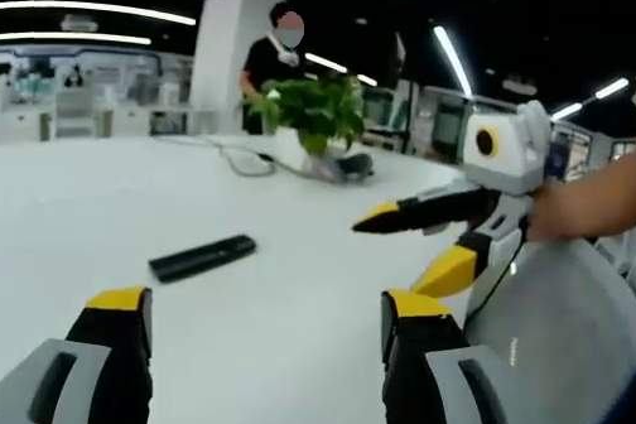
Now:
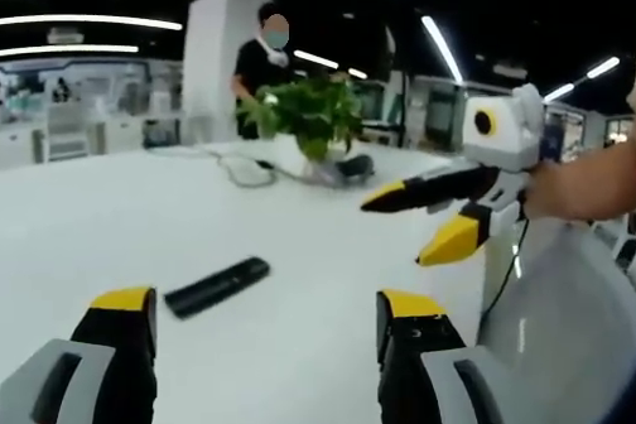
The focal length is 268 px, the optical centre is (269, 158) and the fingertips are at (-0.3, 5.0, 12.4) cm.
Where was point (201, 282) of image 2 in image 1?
[187, 252]
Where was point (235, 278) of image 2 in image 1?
[222, 251]
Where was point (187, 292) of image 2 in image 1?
[173, 260]
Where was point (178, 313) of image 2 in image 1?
[163, 278]
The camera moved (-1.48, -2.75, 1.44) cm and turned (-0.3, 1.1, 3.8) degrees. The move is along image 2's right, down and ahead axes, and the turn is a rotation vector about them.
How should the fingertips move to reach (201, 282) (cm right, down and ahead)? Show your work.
Match in image 1: (187, 252)
Lens distortion: too large to triangulate
Estimated depth ~ 29.6 cm
Right of the camera ~ -8.4 cm
Down from the camera ~ 15.2 cm
From the fingertips = (right, down, depth) - fingertips = (-8.4, 15.2, 29.6) - (-0.3, 5.0, 12.4) = (-8.1, 10.2, 17.2) cm
Between the fingers? no
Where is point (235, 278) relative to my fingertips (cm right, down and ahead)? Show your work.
Match in image 1: (222, 251)
Lens distortion: too large to triangulate
Estimated depth ~ 31.4 cm
Right of the camera ~ -4.3 cm
Down from the camera ~ 15.2 cm
From the fingertips = (right, down, depth) - fingertips = (-4.3, 15.2, 31.4) - (-0.3, 5.0, 12.4) = (-4.0, 10.2, 19.0) cm
Between the fingers? no
